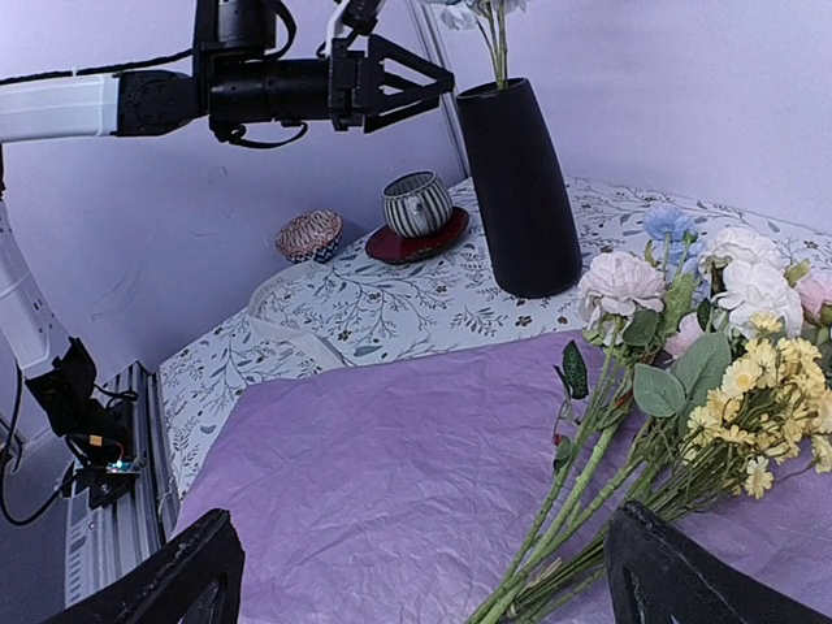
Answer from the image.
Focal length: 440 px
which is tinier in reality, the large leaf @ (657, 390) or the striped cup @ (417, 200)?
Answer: the large leaf
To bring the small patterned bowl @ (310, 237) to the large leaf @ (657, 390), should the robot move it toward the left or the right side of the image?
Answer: right
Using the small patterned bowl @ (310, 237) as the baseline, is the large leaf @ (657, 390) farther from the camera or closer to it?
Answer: closer
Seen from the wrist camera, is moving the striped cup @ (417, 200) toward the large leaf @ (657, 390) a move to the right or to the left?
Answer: right
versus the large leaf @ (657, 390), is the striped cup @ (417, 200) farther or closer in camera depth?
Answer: farther
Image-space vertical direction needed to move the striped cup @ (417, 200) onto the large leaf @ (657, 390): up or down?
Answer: down
